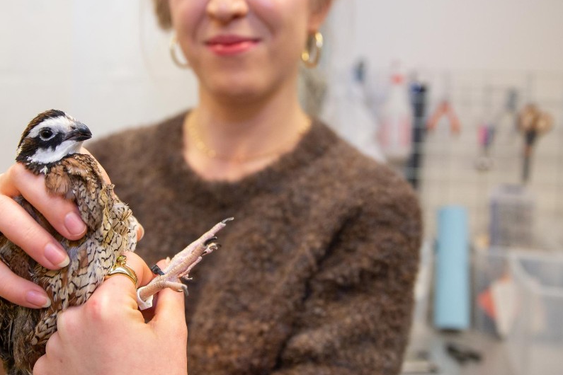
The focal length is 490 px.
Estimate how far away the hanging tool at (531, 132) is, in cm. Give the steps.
Opposite edges: (551, 115), (521, 181)
Real size across the view ≈ 21.5 cm
Size in the image = √((551 − 521)² + (181 − 115)²) = 72 px
Depth = focal length × real size / size in the image = 490 × 21.5 / 72 = 146.3 cm
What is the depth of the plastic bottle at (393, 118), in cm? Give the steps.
Opposite edges: (398, 73), (394, 162)
Real size across the view ≈ 28.1 cm
Size in the image = √((398 − 394)² + (162 − 73)²) = 89 px
Depth = focal length × real size / size in the image = 490 × 28.1 / 89 = 154.7 cm
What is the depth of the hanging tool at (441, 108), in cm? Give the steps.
Opposite edges: (444, 75), (436, 128)
Real size across the view ≈ 16.6 cm
Size in the image = √((444 − 436)² + (128 − 75)²) = 54 px
Depth = focal length × real size / size in the image = 490 × 16.6 / 54 = 150.6 cm
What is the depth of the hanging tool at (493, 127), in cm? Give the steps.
Opposite edges: (512, 88), (475, 169)
Real size across the view ≈ 27.4 cm
Size in the image = √((512 − 475)² + (169 − 88)²) = 89 px
Depth = focal length × real size / size in the image = 490 × 27.4 / 89 = 150.9 cm
